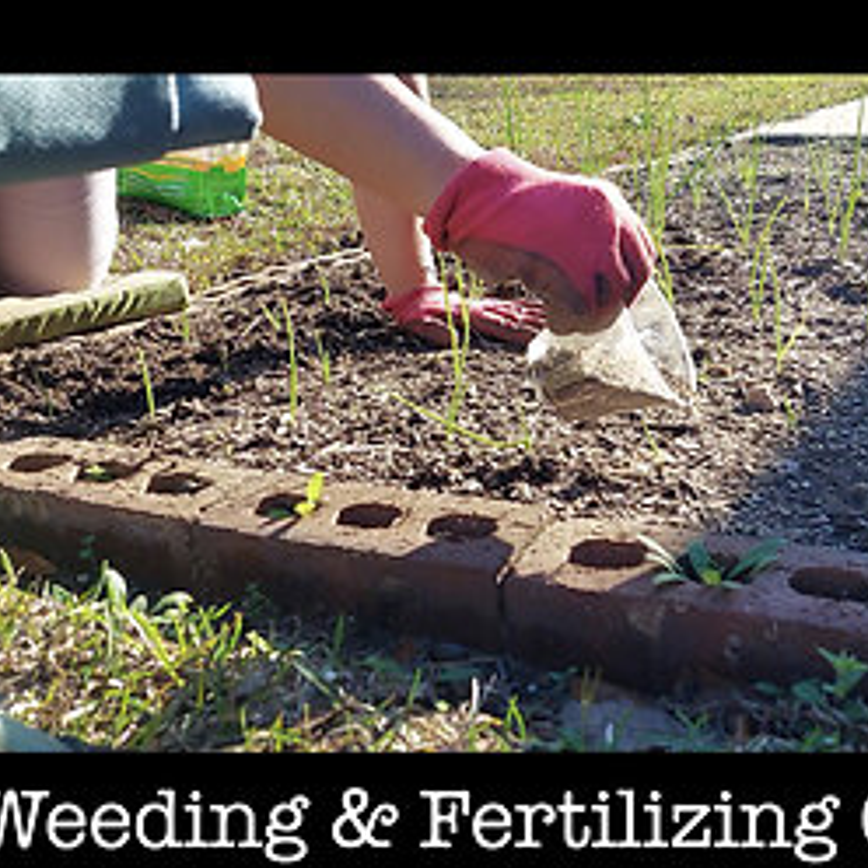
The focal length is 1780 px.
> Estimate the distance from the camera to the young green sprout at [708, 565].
approx. 86.6 centimetres
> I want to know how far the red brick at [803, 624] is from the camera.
approx. 81.8 centimetres
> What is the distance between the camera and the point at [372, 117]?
approx. 95.3 centimetres
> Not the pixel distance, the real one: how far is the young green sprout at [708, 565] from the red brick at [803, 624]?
approx. 6.7 centimetres
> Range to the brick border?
approx. 87.4 centimetres
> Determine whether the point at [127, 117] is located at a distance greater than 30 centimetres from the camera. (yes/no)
yes
